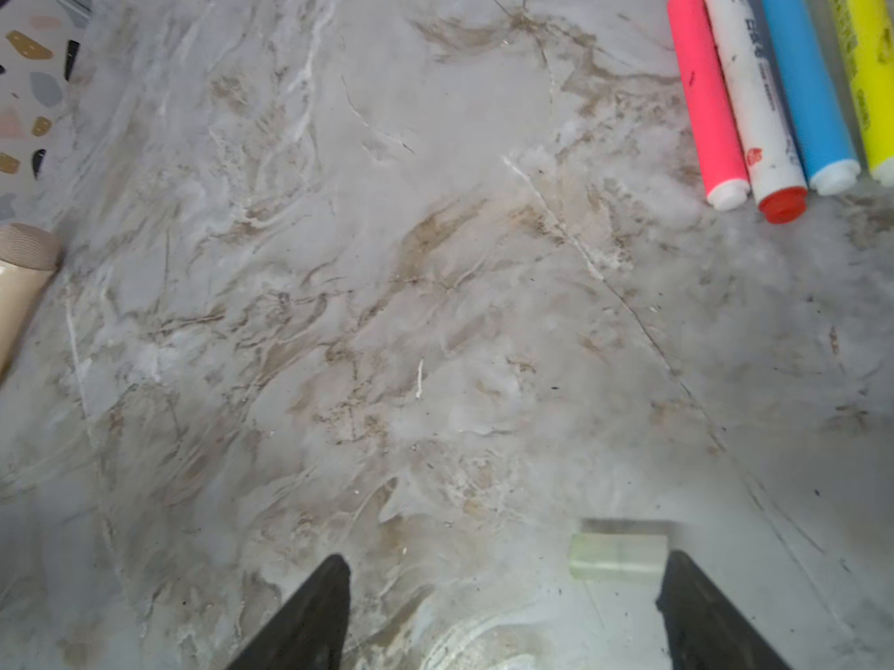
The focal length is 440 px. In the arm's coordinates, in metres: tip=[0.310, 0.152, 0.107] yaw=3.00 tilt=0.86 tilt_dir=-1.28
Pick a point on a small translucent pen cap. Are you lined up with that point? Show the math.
Small translucent pen cap: at (620, 555)
Where the gripper would land, going straight down: (609, 530)
Error right in the picture ≈ 0.005 m
Error up in the picture ≈ -0.007 m
Picture right, in the arm's axes = (cos(yaw), sin(yaw)) = (cos(3.00), sin(3.00)) = (-0.990, 0.141)
Picture up, in the arm's axes = (-sin(yaw), cos(yaw)) = (-0.141, -0.990)
Move = error right × picture right + error up × picture up = 0.005 × (-0.990, 0.141) + (-0.007) × (-0.141, -0.990) = (-0.004, 0.008) m
Target = tip + move = (0.310, 0.152) + (-0.004, 0.008) = (0.306, 0.160) m
Distance to move = √((-0.004)² + 0.008²) = 0.009 m
Lined up (within 0.02 m)? 0.009 < 0.02, so yes
